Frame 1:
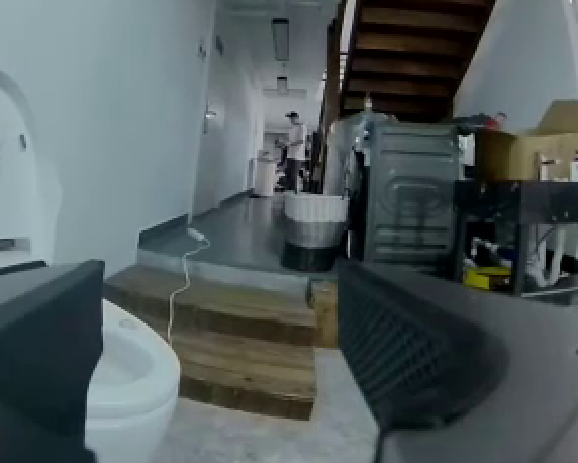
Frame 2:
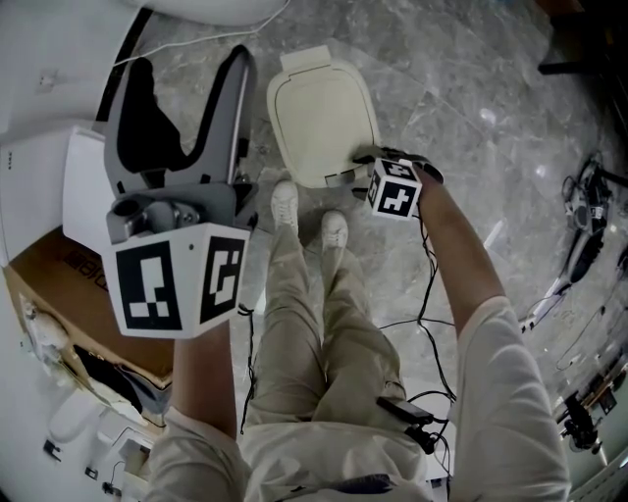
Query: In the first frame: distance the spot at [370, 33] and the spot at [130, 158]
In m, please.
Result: 2.32
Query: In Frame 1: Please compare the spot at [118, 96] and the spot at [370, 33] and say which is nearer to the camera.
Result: spot at [118, 96]
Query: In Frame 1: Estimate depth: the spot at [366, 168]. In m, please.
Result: 1.62
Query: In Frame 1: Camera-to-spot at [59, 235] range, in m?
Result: 0.94
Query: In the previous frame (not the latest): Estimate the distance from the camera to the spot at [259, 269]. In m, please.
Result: 1.61
